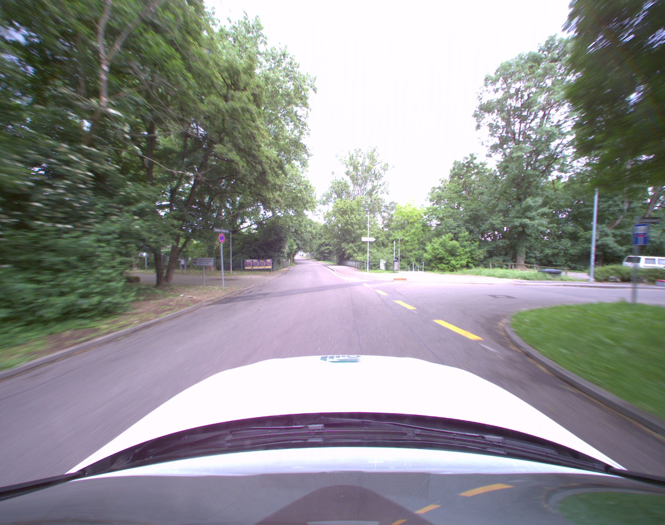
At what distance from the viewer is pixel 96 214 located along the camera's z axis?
689 cm

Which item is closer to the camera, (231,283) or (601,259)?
(231,283)

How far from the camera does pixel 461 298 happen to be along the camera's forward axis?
943 cm

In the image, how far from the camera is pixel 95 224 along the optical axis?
7162 mm

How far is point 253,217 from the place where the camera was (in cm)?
3314

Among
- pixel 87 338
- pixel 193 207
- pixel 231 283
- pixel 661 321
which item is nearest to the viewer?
pixel 87 338

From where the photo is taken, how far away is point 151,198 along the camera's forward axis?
8.01 m

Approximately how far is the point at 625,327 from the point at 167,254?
49.6 feet

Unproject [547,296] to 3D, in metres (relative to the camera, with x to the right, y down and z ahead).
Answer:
(8.50, 1.42, 10.04)

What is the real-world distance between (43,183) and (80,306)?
3.33m

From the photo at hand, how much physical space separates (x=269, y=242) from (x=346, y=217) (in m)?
13.1

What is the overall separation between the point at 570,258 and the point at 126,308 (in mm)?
37280

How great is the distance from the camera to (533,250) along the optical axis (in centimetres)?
2789

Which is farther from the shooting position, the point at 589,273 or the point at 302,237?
the point at 302,237

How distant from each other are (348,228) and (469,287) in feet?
92.3

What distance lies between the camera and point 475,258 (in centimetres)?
2702

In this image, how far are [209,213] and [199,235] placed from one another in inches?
62.1

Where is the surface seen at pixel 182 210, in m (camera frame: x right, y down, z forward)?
(-7.44, -2.42, 11.94)

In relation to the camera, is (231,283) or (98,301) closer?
(98,301)

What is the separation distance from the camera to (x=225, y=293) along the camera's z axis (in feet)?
34.2

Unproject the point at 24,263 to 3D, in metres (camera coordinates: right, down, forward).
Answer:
(-7.08, 0.06, 5.63)

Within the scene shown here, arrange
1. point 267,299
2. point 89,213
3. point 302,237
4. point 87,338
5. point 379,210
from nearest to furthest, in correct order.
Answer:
point 87,338, point 89,213, point 267,299, point 379,210, point 302,237

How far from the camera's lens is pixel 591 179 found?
5.85 m
